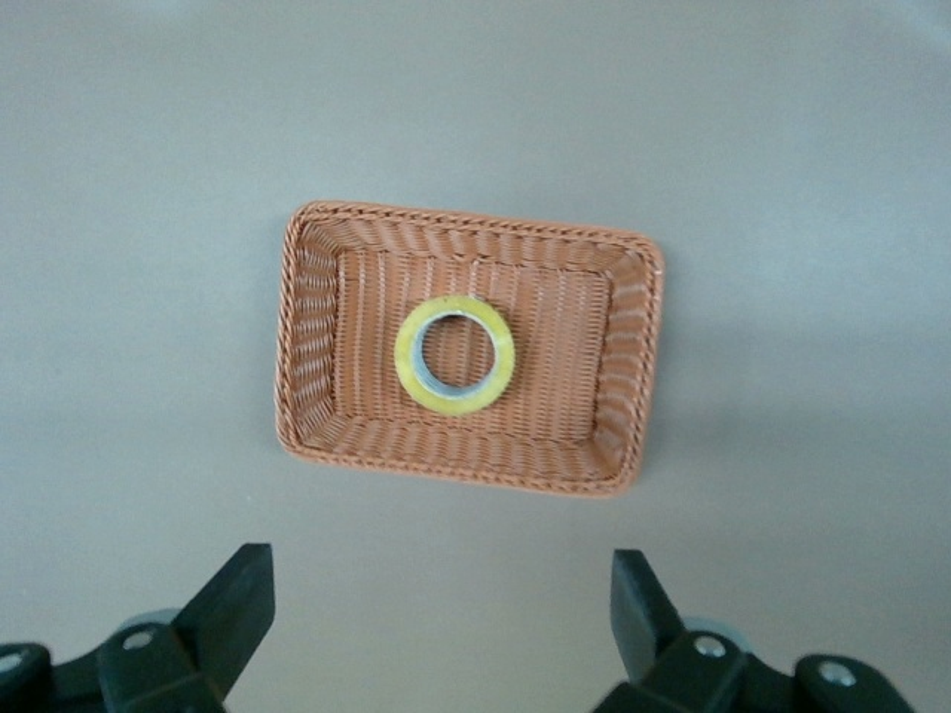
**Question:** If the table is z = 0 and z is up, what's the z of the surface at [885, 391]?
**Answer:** 0 mm.

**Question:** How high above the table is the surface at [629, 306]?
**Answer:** 24 mm.

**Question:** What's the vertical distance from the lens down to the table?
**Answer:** 576 mm.

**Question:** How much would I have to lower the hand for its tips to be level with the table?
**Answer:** 421 mm.

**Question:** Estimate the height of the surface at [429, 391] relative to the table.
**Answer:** 36 mm.

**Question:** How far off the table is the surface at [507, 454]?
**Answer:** 20 mm.

